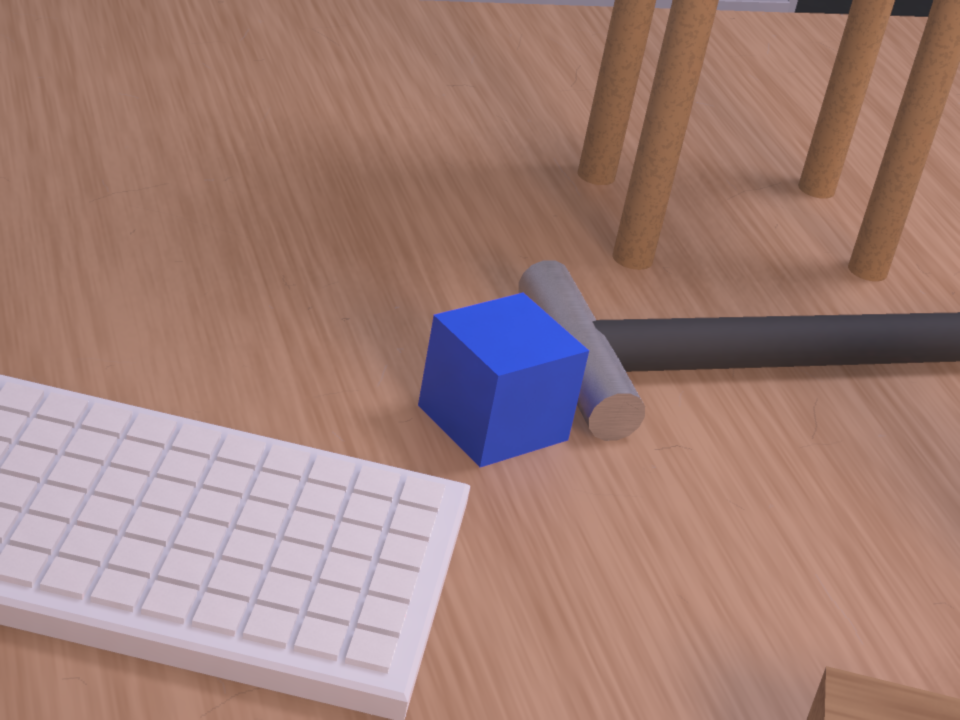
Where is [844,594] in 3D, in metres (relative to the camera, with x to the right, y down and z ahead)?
(0.151, 0.097, 0.745)

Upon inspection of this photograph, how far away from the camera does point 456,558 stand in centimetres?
72.4

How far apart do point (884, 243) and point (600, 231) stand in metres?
0.15

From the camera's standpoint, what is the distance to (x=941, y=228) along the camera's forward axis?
1.03 metres

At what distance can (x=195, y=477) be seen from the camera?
0.71 meters

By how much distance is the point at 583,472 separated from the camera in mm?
785

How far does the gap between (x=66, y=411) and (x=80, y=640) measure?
12.1 cm

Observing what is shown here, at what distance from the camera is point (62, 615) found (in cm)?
64.4

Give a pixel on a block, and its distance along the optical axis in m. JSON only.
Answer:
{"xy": [502, 378], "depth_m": 0.751}

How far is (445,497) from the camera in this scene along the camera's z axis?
2.405ft

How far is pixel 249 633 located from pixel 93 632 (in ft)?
0.18

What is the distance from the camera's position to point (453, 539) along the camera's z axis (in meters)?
0.71

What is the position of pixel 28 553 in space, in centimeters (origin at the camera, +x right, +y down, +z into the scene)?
(-16.6, 7.1, 66.2)

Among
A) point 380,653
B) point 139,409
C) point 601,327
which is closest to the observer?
point 380,653

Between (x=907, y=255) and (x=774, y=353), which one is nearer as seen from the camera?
(x=774, y=353)

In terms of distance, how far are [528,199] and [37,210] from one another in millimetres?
262

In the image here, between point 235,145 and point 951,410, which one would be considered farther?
point 235,145

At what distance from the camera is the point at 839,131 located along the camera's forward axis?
1014 mm
